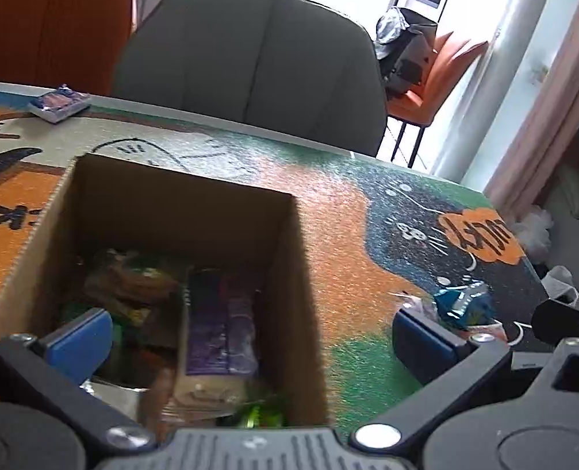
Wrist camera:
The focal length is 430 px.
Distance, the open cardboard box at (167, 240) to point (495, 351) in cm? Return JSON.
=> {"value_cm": 24.9}
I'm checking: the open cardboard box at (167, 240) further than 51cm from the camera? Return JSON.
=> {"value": false}
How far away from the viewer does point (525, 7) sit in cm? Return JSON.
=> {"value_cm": 145.2}
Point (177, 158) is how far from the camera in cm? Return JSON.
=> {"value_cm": 46.0}
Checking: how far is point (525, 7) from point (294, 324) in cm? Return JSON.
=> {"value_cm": 188.6}
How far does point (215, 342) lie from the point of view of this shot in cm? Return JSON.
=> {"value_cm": 23.6}
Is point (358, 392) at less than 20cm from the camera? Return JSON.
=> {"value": false}
